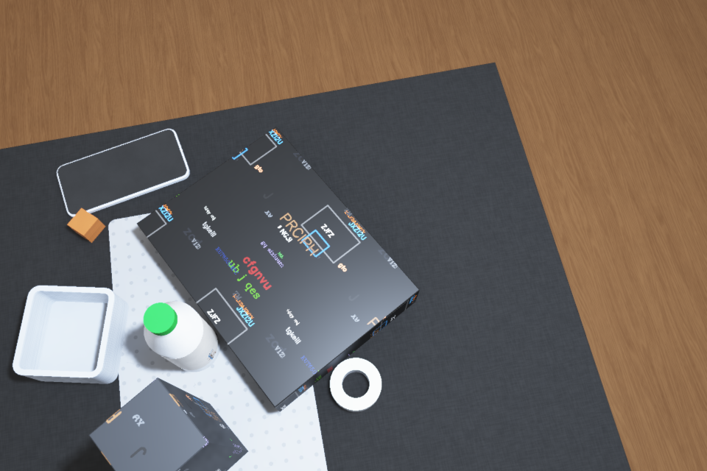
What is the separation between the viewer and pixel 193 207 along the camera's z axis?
30.42 inches

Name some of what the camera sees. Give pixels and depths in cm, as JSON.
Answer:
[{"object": "bin", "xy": [71, 335], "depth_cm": 77.2}, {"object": "phone", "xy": [122, 172], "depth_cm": 84.2}]

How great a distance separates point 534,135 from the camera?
1.913 metres

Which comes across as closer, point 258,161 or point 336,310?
point 336,310

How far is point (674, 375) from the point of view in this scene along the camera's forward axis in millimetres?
1672

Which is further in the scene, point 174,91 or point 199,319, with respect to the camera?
point 174,91

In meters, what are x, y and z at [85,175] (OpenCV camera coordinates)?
(-0.348, -0.078, 0.841)

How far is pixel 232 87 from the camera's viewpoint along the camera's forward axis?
196.7 centimetres

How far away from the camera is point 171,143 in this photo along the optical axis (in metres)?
0.857

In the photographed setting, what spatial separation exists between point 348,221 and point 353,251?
0.037 metres

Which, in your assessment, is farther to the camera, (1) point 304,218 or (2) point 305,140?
(2) point 305,140

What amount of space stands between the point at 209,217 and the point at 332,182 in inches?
6.70

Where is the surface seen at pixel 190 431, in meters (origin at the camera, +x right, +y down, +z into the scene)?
(-0.133, 0.160, 0.528)

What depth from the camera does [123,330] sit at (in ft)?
2.528

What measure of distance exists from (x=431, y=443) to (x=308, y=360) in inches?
6.76

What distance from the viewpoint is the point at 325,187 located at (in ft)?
2.566

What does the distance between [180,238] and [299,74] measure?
132.2cm

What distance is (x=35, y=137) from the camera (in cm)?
190.6
